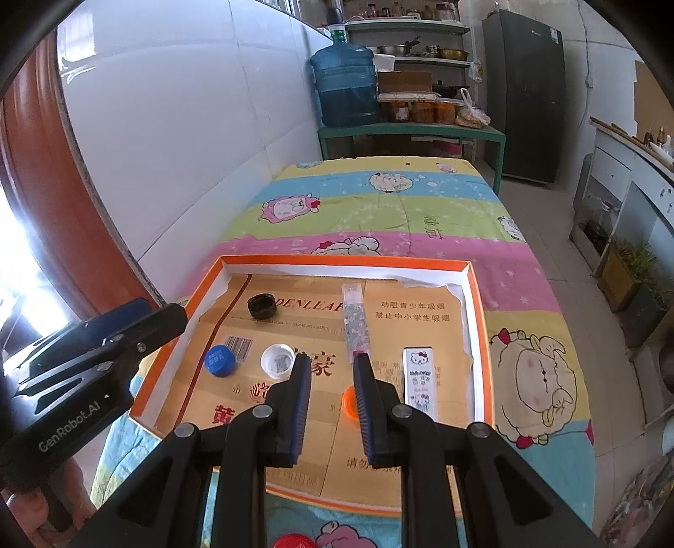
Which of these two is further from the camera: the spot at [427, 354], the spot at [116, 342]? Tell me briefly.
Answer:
Probably the spot at [427, 354].
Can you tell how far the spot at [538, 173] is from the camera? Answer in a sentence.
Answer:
It's 146.0cm away.
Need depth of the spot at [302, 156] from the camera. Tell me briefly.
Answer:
Close to 80.5cm.
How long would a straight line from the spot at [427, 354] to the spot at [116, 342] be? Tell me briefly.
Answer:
Estimated: 21.1cm.
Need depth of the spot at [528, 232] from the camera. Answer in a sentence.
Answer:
It's roughly 112.2cm from the lens.
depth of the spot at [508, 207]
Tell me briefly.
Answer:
Around 131.2cm.
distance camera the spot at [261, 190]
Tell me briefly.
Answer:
About 57.1cm.
